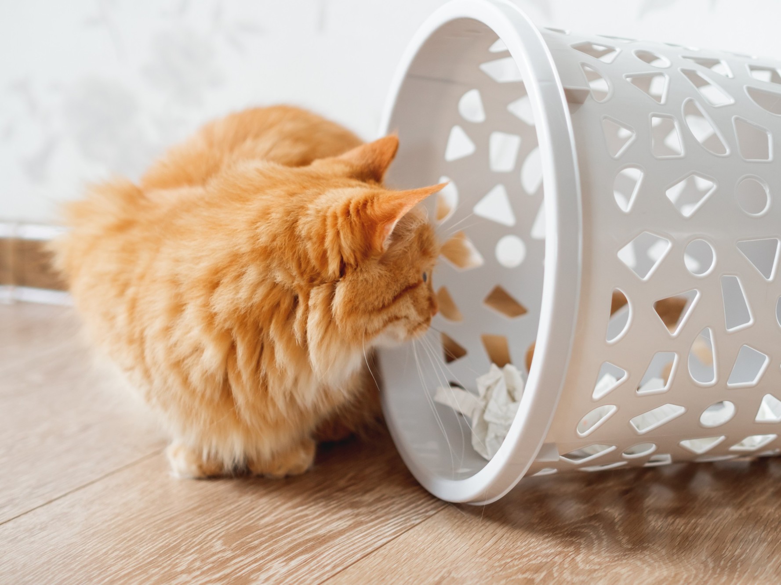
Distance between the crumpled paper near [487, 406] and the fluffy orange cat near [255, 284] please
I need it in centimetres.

17.5 cm

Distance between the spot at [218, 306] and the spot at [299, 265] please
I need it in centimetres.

4.7 cm

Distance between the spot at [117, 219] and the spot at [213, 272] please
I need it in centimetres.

10.1 cm

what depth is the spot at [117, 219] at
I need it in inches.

21.0 in

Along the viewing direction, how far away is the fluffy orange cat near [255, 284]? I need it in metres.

0.464 m

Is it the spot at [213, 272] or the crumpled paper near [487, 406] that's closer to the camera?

the spot at [213, 272]

